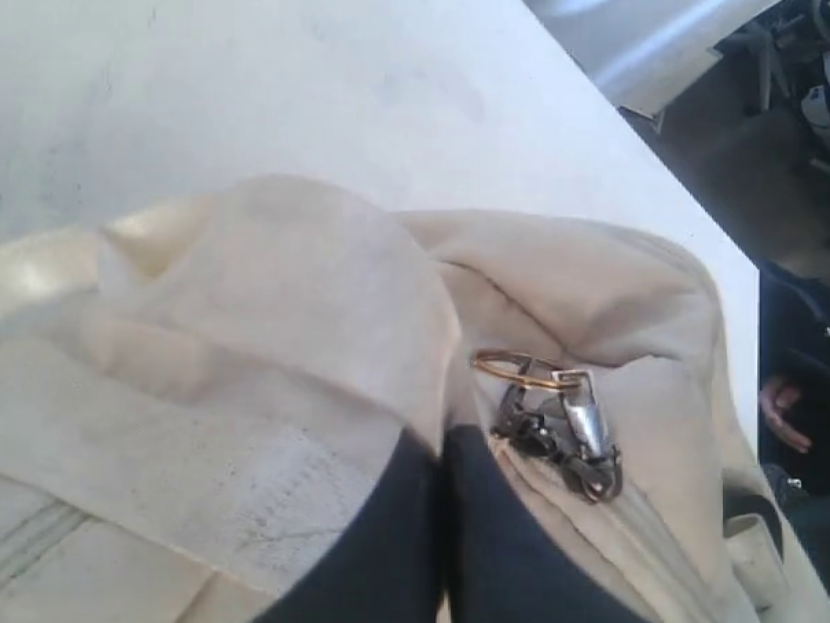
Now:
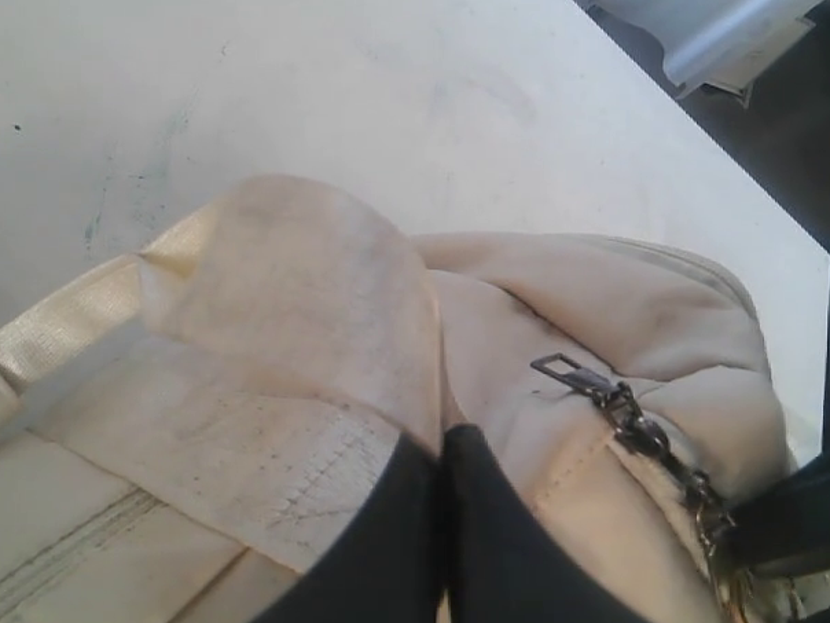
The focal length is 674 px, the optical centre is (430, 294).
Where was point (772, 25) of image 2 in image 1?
[687, 53]
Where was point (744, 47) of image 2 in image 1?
[660, 73]
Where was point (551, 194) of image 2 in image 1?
[501, 195]
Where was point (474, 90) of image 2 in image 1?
[422, 84]
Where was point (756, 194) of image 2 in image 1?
[692, 205]
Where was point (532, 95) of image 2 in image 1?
[480, 94]
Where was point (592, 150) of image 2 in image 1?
[540, 153]
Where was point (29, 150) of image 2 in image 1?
out of view
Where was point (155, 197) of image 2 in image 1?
[70, 176]
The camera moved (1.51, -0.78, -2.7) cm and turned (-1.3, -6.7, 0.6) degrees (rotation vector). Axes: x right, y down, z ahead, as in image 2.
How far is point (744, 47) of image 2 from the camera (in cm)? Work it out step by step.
Match in image 1: (660, 73)
Lens distortion: small
Corrected for the turn = (660, 73) rotated by (1.3, 6.7, -0.6) degrees = (752, 42)
Shift in x = 752 - 744 = 8 px, too small to triangulate
Estimated depth ≈ 184.4 cm
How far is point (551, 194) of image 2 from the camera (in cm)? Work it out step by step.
Match in image 1: (501, 195)
Lens distortion: small
Corrected for the turn = (501, 195) rotated by (1.3, 6.7, -0.6) degrees = (581, 176)
Shift in x = 581 - 551 = 30 px
Pixels from centre = 581 - 430 = 151 px
Depth = (focal length * move right - pixels from centre * move ahead) / shift = (674 * 1.51 - 151 * (-2.7)) / 30 = (1017.74 - (-407.7)) / 30 = 1425.44 / 30 = 47.5 cm
